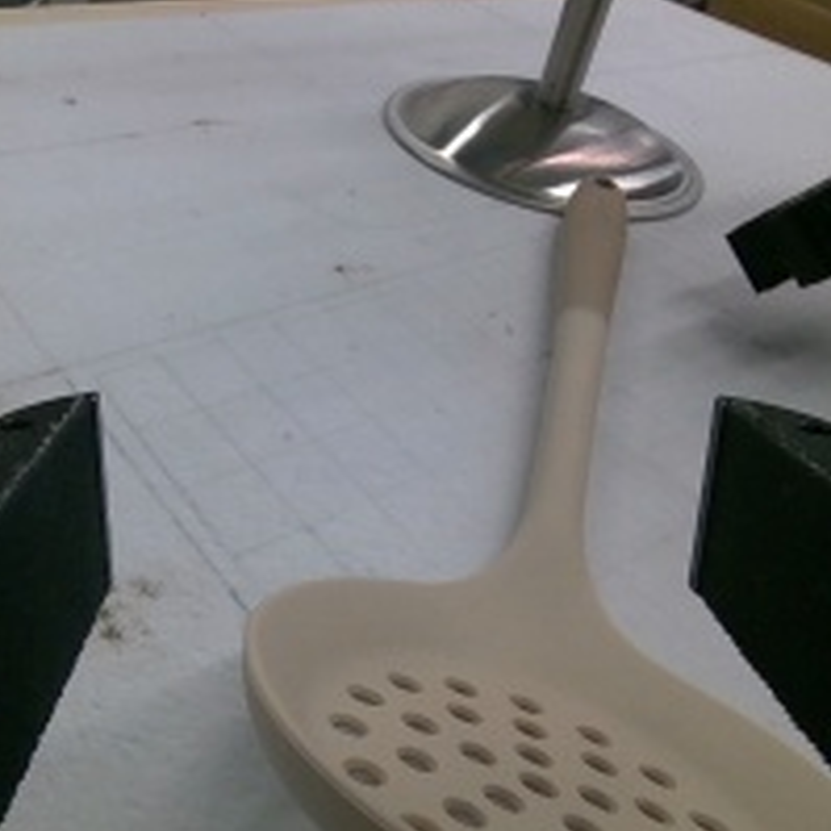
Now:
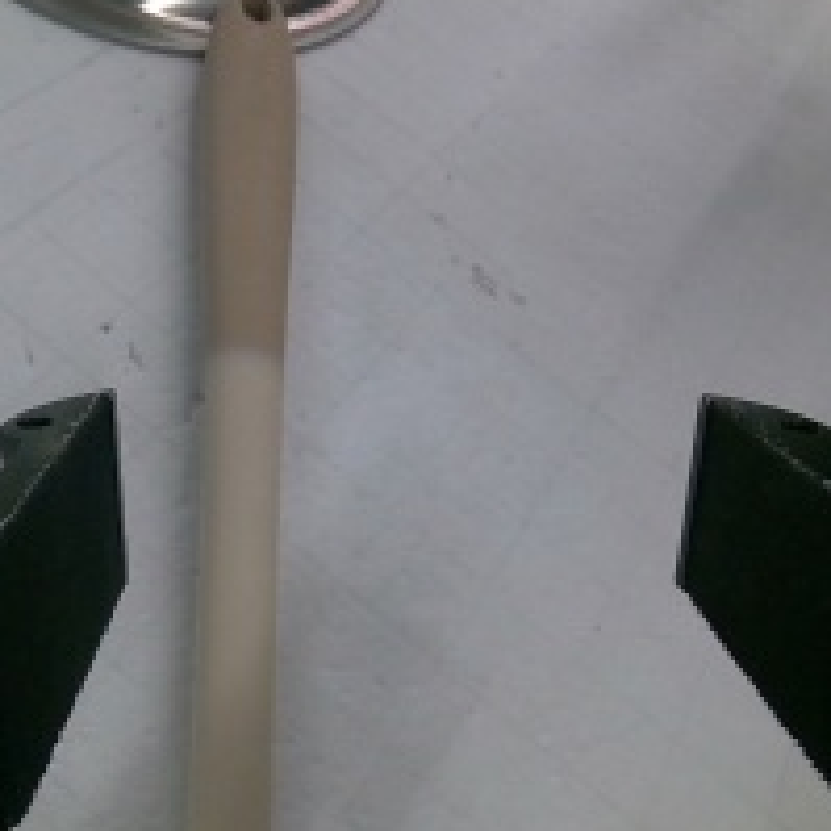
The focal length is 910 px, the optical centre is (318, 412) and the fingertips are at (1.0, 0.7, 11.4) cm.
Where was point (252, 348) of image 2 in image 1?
[586, 309]
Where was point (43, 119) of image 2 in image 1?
[464, 227]
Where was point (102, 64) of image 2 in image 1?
[501, 210]
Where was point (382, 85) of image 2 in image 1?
[687, 244]
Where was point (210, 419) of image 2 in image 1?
[558, 352]
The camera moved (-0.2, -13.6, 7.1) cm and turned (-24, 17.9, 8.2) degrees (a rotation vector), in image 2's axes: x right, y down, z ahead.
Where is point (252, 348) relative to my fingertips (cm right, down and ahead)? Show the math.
Same point in image 1: (586, 309)
Lens distortion: small
With the camera's turn undone = (586, 309) rotated by (24, -17.9, -8.2) degrees = (260, -133)
Shift in y = -133 - 348 = -481 px
Pixels from centre = -133 - 412 = -545 px
Depth = (focal length · move down - pixels from centre · move ahead) / shift = (910 · (-13.6) - (-545) · 7.1) / (-481) = (-12376 - (-3869.5)) / (-481) = -8506.5 / (-481) = 17.7 cm
Right of the camera = (x - centre x) · depth / focal length = (252 - 318) · 17.7 / 910 = -1.3 cm
Down from the camera = (y - centre y) · depth / focal length = (348 - 412) · 17.7 / 910 = -1.2 cm
Offset = (right, down, depth) - fingertips = (-1.3, -1.2, 17.7) - (1.0, 0.7, 11.4) = (-2.3, -1.9, 6.3) cm
Between the fingers? no
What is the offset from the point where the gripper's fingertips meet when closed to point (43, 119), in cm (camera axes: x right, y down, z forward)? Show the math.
Same point in image 1: (464, 227)
Lens distortion: small
With the camera's turn undone = (464, 227) rotated by (24, -17.9, -8.2) degrees = (108, -242)
Shift in y = -242 - 119 = -361 px
Pixels from centre = -242 - 412 = -654 px
Depth = (focal length · move down - pixels from centre · move ahead) / shift = (910 · (-13.6) - (-654) · 7.1) / (-361) = (-12376 - (-4643.4)) / (-361) = -7732.6 / (-361) = 21.4 cm
Right of the camera = (x - centre x) · depth / focal length = (43 - 318) · 21.4 / 910 = -6.5 cm
Down from the camera = (y - centre y) · depth / focal length = (119 - 412) · 21.4 / 910 = -6.9 cm
Offset = (right, down, depth) - fingertips = (-6.5, -6.9, 21.4) - (1.0, 0.7, 11.4) = (-7.5, -7.6, 10.0) cm
Between the fingers? no
